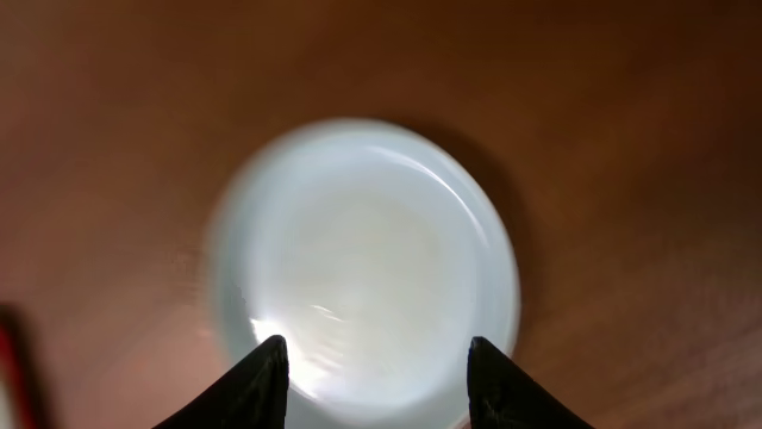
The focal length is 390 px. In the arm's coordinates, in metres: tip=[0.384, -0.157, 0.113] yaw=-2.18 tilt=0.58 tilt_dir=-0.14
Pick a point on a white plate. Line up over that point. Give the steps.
White plate: pixel (363, 263)
Spot straight below the gripper: (441, 294)
Gap right in the image ≈ -0.046 m
Gap up in the image ≈ 0.015 m
Image right, in the arm's axes = (cos(yaw), sin(yaw)) = (cos(-2.18), sin(-2.18)) = (-0.572, -0.820)
Image up, in the arm's axes = (-sin(yaw), cos(yaw)) = (0.820, -0.572)
Move = gap right × image right + gap up × image up = -0.046 × (-0.572, -0.820) + 0.015 × (0.820, -0.572) = (0.039, 0.029) m
New position = tip + move = (0.384, -0.157) + (0.039, 0.029) = (0.423, -0.128) m
Length of the move = √(0.039² + 0.029²) = 0.049 m
Already lined up (within 0.02 m)? 0.049 ≥ 0.02, so no
